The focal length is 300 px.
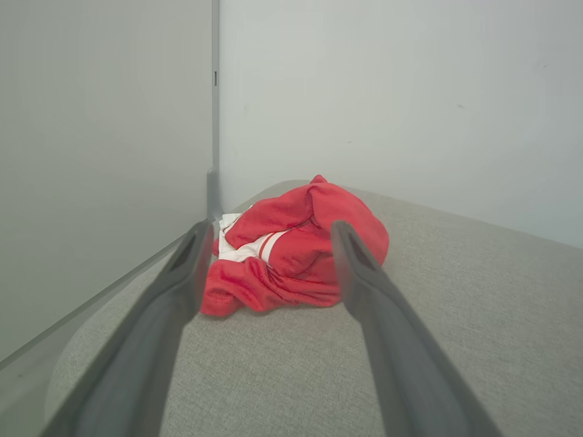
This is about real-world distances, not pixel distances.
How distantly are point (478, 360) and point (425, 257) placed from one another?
140 millimetres

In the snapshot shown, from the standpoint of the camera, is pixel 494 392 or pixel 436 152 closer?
pixel 494 392

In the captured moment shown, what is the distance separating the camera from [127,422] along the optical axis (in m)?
0.05

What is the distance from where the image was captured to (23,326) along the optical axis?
0.54 metres

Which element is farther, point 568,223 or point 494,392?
point 568,223

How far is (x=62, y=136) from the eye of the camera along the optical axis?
49.9 centimetres

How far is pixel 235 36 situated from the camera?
739mm

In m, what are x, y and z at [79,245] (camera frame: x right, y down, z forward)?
(-0.437, 0.056, 0.594)

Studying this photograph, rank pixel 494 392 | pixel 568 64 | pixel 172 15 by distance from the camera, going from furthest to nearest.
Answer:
pixel 172 15
pixel 568 64
pixel 494 392

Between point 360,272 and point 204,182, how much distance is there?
87.7cm

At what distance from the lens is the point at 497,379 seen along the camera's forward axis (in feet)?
0.78

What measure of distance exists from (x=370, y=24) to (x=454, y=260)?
0.52 metres

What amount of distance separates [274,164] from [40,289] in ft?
1.97

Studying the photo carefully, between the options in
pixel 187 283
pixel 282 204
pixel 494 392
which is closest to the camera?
pixel 187 283

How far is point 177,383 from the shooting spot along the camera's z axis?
0.765ft

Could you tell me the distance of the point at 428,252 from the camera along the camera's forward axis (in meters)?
0.38

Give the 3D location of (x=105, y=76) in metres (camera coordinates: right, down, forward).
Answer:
(-0.350, -0.268, 0.533)

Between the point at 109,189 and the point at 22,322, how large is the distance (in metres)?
0.30

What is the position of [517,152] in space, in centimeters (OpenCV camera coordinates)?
(44.3, -13.1, 58.4)

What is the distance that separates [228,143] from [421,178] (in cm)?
54.2

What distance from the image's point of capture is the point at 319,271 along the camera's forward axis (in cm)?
28.0

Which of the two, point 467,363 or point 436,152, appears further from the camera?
point 436,152

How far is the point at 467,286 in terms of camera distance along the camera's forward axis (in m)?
0.33
